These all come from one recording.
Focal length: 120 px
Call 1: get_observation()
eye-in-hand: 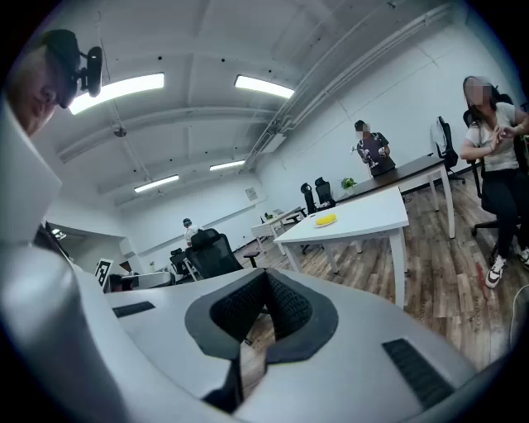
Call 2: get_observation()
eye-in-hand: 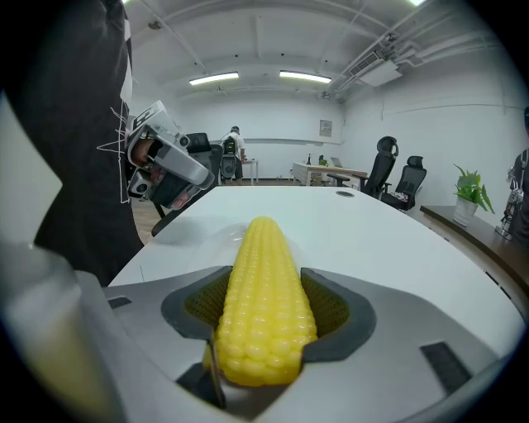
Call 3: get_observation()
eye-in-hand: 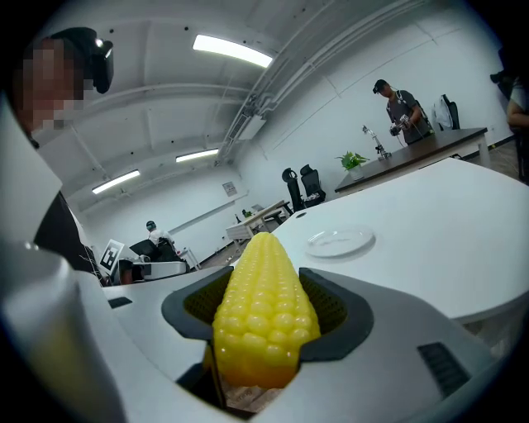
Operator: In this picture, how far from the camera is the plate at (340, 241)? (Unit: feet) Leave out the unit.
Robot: 0.9
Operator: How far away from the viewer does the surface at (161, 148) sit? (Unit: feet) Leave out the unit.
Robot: 8.5
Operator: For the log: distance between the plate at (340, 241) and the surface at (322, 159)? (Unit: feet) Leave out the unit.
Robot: 9.5
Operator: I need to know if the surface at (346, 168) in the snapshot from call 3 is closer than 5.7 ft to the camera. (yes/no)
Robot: yes
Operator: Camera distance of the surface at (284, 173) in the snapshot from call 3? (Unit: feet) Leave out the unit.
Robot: 5.0
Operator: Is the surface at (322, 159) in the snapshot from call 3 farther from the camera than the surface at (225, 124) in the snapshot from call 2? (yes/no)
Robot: no
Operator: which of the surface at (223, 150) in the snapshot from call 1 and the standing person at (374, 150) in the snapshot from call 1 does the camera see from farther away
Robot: surface at (223, 150) in the snapshot from call 1
